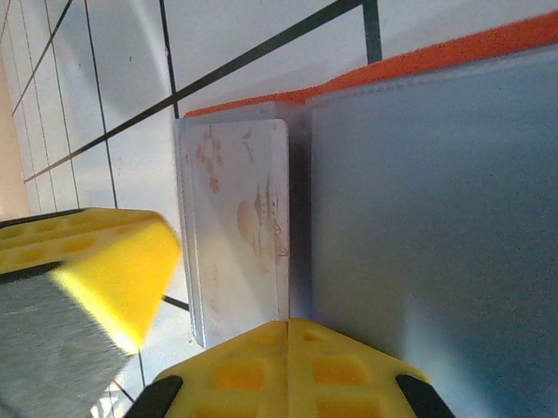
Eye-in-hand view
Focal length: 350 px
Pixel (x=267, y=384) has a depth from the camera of 0.06 metres.
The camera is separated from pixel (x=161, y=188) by 0.18 metres.
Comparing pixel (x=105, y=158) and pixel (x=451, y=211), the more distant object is pixel (x=105, y=158).
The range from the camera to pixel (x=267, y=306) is 0.10 metres.
